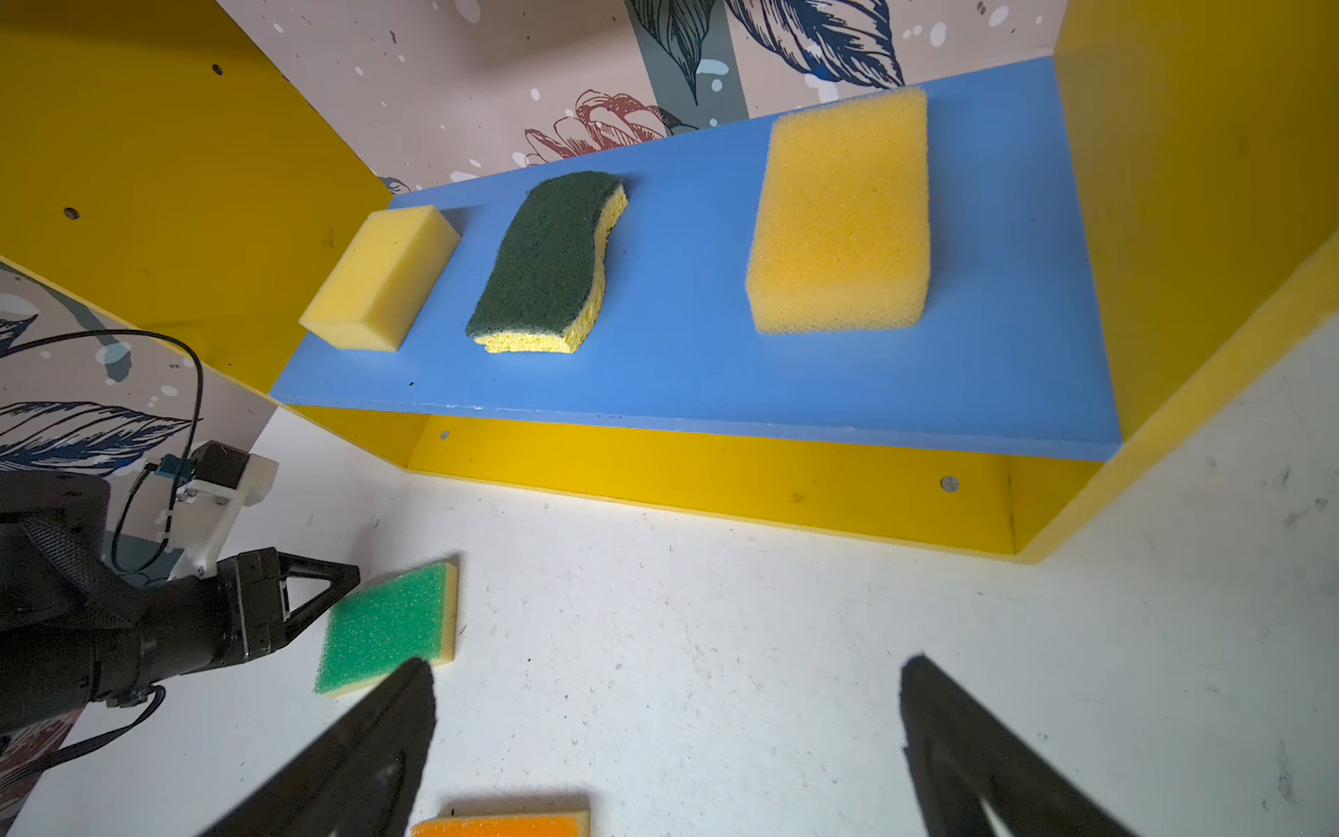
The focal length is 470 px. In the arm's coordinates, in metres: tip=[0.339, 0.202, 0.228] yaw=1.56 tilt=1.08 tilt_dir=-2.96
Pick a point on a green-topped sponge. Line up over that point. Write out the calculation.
Green-topped sponge: pixel (537, 309)
Where the gripper would land: (791, 715)
Error right in the picture ≈ -0.086 m
Error up in the picture ≈ 0.165 m
Picture right, in the arm's axes = (cos(yaw), sin(yaw)) = (cos(1.56), sin(1.56)) = (0.011, 1.000)
Picture up, in the arm's axes = (-sin(yaw), cos(yaw)) = (-1.000, 0.011)
Move = error right · picture right + error up · picture up = -0.086 · (0.011, 1.000) + 0.165 · (-1.000, 0.011) = (-0.166, -0.084) m
New position = tip + move = (0.339, 0.202) + (-0.166, -0.084) = (0.173, 0.118) m
Length of the move = √((-0.166)² + (-0.084)²) = 0.186 m
Lined up already (within 0.02 m)? 0.186 ≥ 0.02, so no
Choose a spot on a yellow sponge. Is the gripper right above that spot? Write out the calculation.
Yellow sponge: pixel (839, 259)
Where the gripper would land: (791, 715)
Error right in the picture ≈ 0.059 m
Error up in the picture ≈ 0.140 m
Picture right, in the arm's axes = (cos(yaw), sin(yaw)) = (cos(1.56), sin(1.56)) = (0.011, 1.000)
Picture up, in the arm's axes = (-sin(yaw), cos(yaw)) = (-1.000, 0.011)
Move = error right · picture right + error up · picture up = 0.059 · (0.011, 1.000) + 0.140 · (-1.000, 0.011) = (-0.139, 0.061) m
New position = tip + move = (0.339, 0.202) + (-0.139, 0.061) = (0.200, 0.263) m
Length of the move = √((-0.139)² + 0.061²) = 0.152 m
Lined up (within 0.02 m)? 0.152 ≥ 0.02, so no
